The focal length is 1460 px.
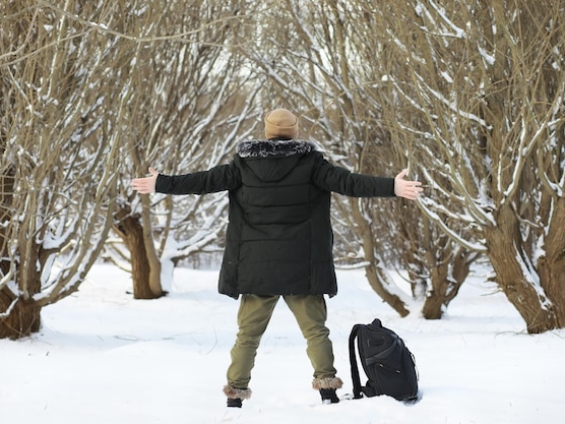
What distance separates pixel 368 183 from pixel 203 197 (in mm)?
19981

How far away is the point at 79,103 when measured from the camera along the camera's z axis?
477 inches

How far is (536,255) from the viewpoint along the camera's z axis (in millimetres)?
12824

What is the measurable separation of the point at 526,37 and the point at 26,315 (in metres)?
4.93

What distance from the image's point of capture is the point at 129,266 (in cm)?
3426

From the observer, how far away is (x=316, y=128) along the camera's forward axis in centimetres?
2286

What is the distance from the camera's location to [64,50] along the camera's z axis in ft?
37.5

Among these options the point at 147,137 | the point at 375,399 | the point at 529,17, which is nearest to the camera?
the point at 375,399

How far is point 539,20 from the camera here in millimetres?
11573

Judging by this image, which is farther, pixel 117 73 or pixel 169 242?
pixel 169 242

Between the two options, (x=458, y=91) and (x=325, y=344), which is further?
(x=458, y=91)

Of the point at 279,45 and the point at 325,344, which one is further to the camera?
the point at 279,45

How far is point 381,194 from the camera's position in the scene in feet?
22.5

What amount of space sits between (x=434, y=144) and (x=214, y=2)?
247 inches

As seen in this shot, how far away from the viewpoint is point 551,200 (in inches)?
520

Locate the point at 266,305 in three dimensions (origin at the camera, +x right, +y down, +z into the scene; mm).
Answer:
(-79, 469, 7304)

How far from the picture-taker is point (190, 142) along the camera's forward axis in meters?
24.4

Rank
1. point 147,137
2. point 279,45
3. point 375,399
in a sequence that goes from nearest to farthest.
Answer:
1. point 375,399
2. point 279,45
3. point 147,137

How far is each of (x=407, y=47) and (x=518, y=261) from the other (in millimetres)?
2243

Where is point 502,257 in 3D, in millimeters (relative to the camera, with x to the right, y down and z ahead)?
(1907, 396, 12627)

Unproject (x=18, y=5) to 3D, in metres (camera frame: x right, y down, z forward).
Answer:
(-1.96, -1.54, 10.83)

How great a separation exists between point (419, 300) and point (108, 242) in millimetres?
7705

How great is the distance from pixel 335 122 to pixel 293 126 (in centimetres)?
1284
